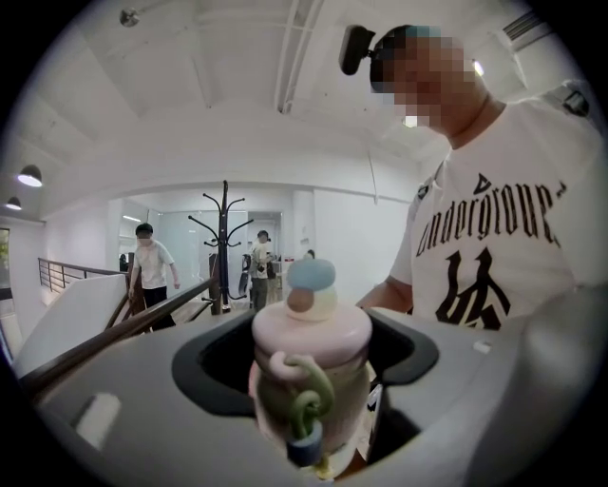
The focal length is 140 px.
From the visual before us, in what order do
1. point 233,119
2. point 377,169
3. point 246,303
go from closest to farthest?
point 233,119 < point 377,169 < point 246,303

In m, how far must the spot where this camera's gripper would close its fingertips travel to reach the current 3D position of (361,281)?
2.152

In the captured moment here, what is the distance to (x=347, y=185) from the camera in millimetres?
2002

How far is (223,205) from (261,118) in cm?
191.9

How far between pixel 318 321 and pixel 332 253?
187.6 centimetres

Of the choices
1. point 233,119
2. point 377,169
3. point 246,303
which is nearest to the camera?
point 233,119

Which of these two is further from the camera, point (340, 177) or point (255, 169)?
point (340, 177)

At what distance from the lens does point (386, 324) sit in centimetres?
7.8

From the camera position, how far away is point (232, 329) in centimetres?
7.1

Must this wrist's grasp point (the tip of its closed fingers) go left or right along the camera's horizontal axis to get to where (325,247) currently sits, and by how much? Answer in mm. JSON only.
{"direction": "right", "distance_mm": 250}

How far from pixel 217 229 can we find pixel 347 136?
3.561 meters

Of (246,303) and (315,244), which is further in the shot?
(246,303)

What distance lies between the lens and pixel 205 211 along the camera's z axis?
3260 millimetres

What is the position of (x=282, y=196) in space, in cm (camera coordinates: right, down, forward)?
(-63.0, -120.4, 371.2)

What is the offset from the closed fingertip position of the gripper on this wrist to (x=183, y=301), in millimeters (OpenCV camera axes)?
(-861, 371, 666)

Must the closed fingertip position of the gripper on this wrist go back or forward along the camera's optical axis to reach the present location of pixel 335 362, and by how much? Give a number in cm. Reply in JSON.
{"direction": "back", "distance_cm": 4.1}

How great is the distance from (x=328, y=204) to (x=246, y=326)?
6.505 feet

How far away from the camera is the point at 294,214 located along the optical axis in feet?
11.659

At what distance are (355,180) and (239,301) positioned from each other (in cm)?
375.5

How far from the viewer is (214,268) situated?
1.536 metres

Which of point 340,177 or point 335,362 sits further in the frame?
point 340,177

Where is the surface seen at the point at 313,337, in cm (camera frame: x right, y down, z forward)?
(0.4, 5.6, 7.5)

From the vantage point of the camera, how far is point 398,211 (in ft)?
7.549

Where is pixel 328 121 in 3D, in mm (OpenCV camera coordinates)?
(365, -1992, 1954)

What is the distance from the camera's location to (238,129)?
1.661 metres

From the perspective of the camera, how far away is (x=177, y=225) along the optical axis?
3.036 metres

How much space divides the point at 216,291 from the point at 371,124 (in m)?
3.358
